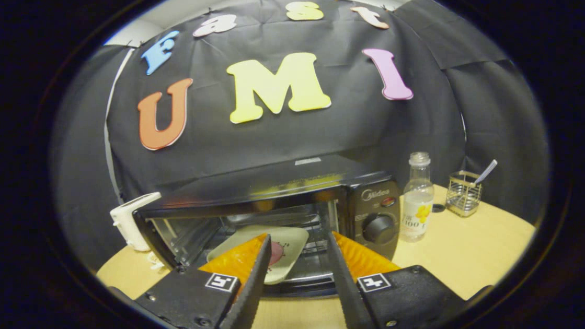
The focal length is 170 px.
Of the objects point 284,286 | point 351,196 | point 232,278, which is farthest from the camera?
point 284,286

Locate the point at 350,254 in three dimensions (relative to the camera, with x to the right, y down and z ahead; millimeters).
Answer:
(40, 70, 96)

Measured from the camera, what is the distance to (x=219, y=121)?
0.511 metres

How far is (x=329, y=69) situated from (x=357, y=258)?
660mm

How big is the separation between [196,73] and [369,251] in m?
0.755

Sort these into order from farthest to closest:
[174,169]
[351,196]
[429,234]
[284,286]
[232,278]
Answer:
[174,169], [429,234], [284,286], [351,196], [232,278]

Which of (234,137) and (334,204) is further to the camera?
(234,137)

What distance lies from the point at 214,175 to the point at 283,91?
15.44 inches

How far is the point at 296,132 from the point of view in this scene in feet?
1.770

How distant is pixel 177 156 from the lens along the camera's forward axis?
484 millimetres

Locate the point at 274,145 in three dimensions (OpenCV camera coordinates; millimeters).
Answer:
(-57, -69, 534)

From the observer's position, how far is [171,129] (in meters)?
0.484

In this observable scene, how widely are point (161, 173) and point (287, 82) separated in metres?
0.590

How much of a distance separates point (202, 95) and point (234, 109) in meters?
0.155

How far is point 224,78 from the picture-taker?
1.665 ft

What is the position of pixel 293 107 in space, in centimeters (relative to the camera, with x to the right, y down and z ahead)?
(0.2, -21.5, 53.2)

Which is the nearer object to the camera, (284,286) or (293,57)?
(284,286)

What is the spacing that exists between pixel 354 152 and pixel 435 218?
1.203 ft

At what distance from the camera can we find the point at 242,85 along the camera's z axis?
0.517m

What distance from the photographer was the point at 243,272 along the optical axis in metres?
0.077

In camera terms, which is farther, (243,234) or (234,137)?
(234,137)

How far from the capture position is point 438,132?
552 mm

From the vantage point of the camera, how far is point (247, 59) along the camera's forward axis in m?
0.513
